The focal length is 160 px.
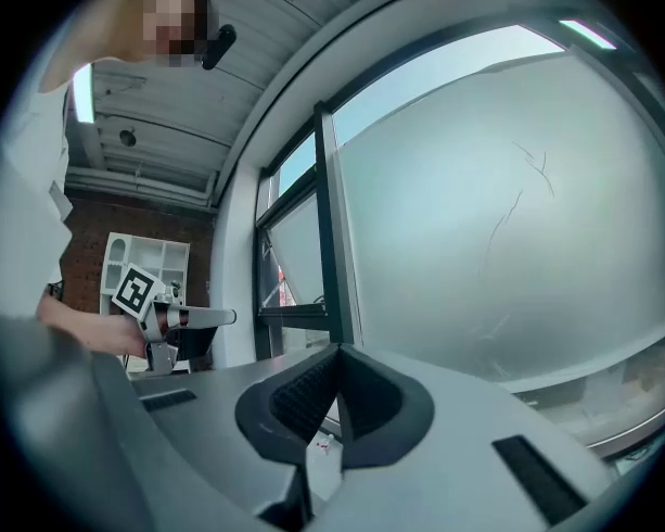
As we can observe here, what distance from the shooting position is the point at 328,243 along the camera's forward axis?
2.347 ft

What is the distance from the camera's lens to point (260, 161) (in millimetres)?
1510

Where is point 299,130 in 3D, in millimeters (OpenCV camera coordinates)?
(-307, -1227, 1225)

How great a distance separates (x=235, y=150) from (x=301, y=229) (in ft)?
4.353

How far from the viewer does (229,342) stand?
1.084 meters

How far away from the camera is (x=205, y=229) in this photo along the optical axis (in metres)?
2.076

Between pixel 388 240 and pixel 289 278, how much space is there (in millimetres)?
773

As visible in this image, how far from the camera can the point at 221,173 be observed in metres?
1.670

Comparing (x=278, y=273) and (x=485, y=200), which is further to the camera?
(x=278, y=273)

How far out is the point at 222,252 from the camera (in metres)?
1.243

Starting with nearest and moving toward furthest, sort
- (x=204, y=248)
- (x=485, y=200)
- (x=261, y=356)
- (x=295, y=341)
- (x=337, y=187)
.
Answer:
(x=485, y=200)
(x=337, y=187)
(x=295, y=341)
(x=261, y=356)
(x=204, y=248)

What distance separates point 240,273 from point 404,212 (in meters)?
1.288

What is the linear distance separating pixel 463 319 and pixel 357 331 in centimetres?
41.2

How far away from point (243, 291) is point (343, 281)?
0.990 meters

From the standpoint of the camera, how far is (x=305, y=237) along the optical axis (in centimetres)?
104.9

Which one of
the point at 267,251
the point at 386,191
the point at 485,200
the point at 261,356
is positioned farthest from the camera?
the point at 267,251

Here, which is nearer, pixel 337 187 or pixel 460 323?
pixel 460 323

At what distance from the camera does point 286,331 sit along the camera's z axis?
116.3 cm

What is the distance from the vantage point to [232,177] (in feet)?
5.241

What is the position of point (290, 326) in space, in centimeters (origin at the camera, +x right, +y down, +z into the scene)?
(-25.9, 36.7, 95.5)

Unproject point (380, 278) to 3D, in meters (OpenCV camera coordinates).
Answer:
(0.194, 0.051, 0.649)

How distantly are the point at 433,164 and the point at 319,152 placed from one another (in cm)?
64.3

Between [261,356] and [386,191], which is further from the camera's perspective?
[261,356]
